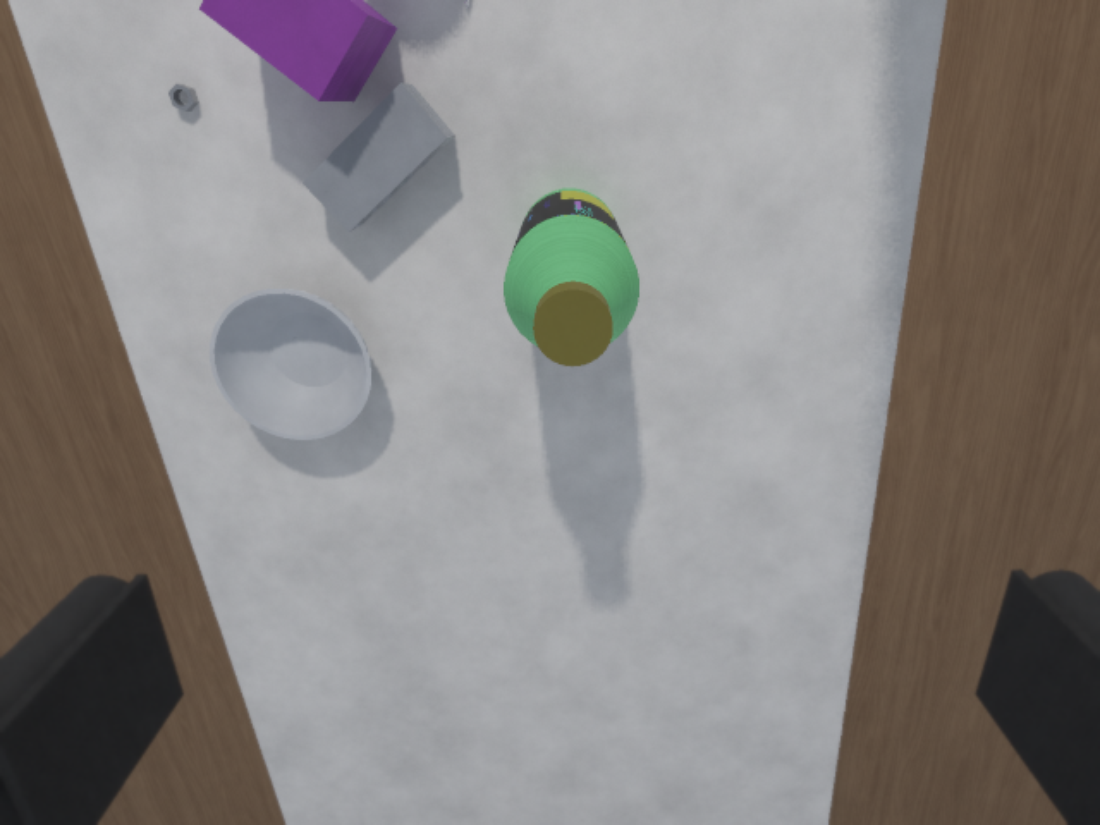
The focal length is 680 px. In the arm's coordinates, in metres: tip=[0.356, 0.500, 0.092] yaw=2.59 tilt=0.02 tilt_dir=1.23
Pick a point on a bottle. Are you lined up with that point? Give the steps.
Bottle: pixel (571, 263)
Going straight down, the gripper lands at: (566, 298)
Error right in the picture ≈ 0.003 m
Error up in the picture ≈ 0.007 m
Picture right, in the arm's axes = (cos(yaw), sin(yaw)) = (cos(2.59), sin(2.59)) = (-0.852, 0.524)
Picture up, in the arm's axes = (-sin(yaw), cos(yaw)) = (-0.524, -0.852)
Move = error right × picture right + error up × picture up = 0.003 × (-0.852, 0.524) + 0.007 × (-0.524, -0.852) = (-0.006, -0.004) m
New position = tip + move = (0.356, 0.500) + (-0.006, -0.004) = (0.350, 0.496) m
Distance to move = √((-0.006)² + (-0.004)²) = 0.007 m
Lined up (within 0.02 m)? 0.007 < 0.02, so yes
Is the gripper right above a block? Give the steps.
Block: pixel (378, 157)
Going straight down, the gripper lands at: (566, 298)
Error right in the picture ≈ -0.104 m
Error up in the picture ≈ 0.041 m
Picture right, in the arm's axes = (cos(yaw), sin(yaw)) = (cos(2.59), sin(2.59)) = (-0.852, 0.524)
Picture up, in the arm's axes = (-sin(yaw), cos(yaw)) = (-0.524, -0.852)
Move = error right × picture right + error up × picture up = -0.104 × (-0.852, 0.524) + 0.041 × (-0.524, -0.852) = (0.067, -0.089) m
New position = tip + move = (0.356, 0.500) + (0.067, -0.089) = (0.423, 0.411) m
Distance to move = √(0.067² + (-0.089)²) = 0.111 m
Lined up (within 0.02 m)? 0.111 ≥ 0.02, so no
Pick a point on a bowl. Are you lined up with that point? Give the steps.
Bowl: pixel (291, 363)
Going straight down, the gripper lands at: (566, 298)
Error right in the picture ≈ -0.186 m
Error up in the picture ≈ -0.091 m
Picture right, in the arm's axes = (cos(yaw), sin(yaw)) = (cos(2.59), sin(2.59)) = (-0.852, 0.524)
Picture up, in the arm's axes = (-sin(yaw), cos(yaw)) = (-0.524, -0.852)
Move = error right × picture right + error up × picture up = -0.186 × (-0.852, 0.524) + (-0.091) × (-0.524, -0.852) = (0.206, -0.020) m
New position = tip + move = (0.356, 0.500) + (0.206, -0.020) = (0.562, 0.480) m
Distance to move = √(0.206² + (-0.020)²) = 0.207 m
Lined up (within 0.02 m)? 0.207 ≥ 0.02, so no
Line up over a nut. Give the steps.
Nut: pixel (177, 102)
Going straight down, the gripper lands at: (566, 298)
Error right in the picture ≈ -0.224 m
Error up in the picture ≈ 0.071 m
Picture right, in the arm's axes = (cos(yaw), sin(yaw)) = (cos(2.59), sin(2.59)) = (-0.852, 0.524)
Picture up, in the arm's axes = (-sin(yaw), cos(yaw)) = (-0.524, -0.852)
Move = error right × picture right + error up × picture up = -0.224 × (-0.852, 0.524) + 0.071 × (-0.524, -0.852) = (0.154, -0.178) m
New position = tip + move = (0.356, 0.500) + (0.154, -0.178) = (0.510, 0.322) m
Distance to move = √(0.154² + (-0.178)²) = 0.235 m
Lined up to begin with (within 0.02 m)? 0.235 ≥ 0.02, so no
